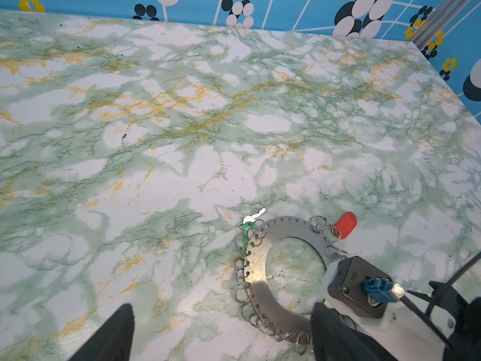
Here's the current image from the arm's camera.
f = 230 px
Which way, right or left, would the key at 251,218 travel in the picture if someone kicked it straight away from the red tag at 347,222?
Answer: Left
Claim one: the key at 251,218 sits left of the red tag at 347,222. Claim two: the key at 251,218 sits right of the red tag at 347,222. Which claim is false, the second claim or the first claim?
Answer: The second claim
